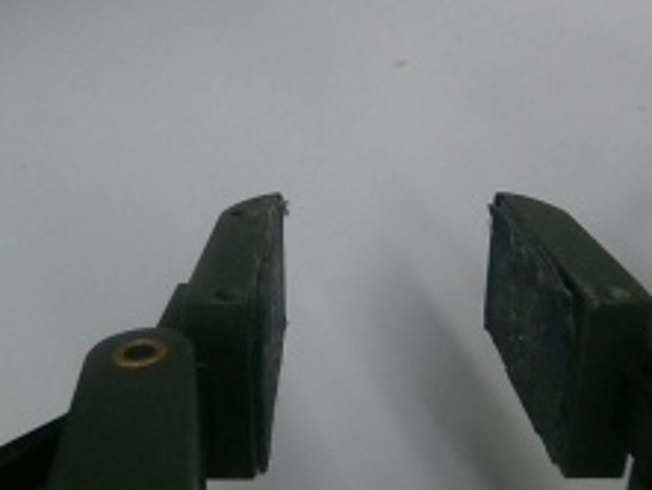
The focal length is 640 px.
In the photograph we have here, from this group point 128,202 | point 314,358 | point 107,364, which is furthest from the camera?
point 128,202

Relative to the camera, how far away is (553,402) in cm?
8.2

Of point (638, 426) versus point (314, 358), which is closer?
point (638, 426)

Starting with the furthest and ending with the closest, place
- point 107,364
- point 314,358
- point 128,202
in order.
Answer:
point 128,202 > point 314,358 > point 107,364

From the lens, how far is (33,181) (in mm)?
183

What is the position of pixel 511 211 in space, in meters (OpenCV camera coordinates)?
(0.028, -0.005, 0.096)

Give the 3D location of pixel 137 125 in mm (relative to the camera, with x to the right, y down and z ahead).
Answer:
(-54, -35, 184)

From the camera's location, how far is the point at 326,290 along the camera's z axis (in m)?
0.145

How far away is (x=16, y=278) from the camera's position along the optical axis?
6.61 inches

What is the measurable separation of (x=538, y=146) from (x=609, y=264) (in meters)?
0.075

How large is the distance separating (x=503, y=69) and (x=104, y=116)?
0.114 meters

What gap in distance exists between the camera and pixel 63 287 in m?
0.163

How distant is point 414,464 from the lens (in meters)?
0.123

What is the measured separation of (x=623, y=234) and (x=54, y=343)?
13.3cm

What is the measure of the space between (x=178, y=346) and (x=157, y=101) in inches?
5.13

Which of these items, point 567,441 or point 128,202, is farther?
point 128,202

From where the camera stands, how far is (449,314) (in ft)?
0.443

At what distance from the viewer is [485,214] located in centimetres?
14.4

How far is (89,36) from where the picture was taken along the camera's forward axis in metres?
0.208

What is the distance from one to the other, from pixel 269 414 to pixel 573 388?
0.126ft

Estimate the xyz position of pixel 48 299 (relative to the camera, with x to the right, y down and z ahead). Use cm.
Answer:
(-7.0, 1.4, 16.2)

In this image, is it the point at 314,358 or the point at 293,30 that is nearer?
the point at 314,358

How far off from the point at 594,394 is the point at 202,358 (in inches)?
1.84
